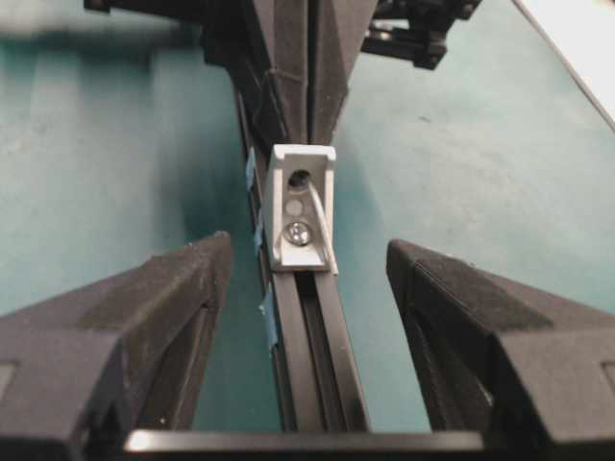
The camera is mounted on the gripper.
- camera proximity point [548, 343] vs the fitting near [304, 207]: Point [548, 343]
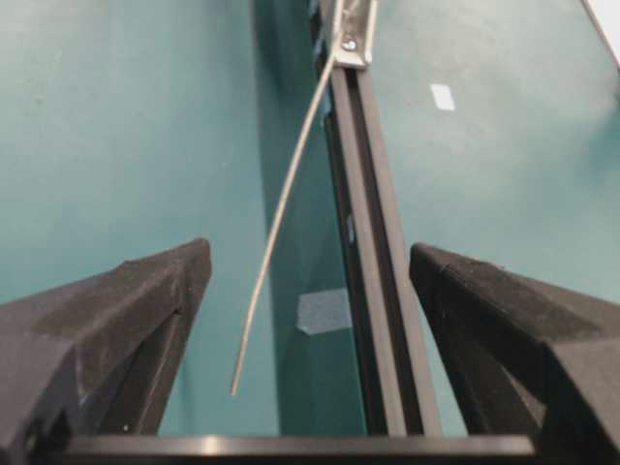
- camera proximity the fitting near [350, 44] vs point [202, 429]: Point [202, 429]
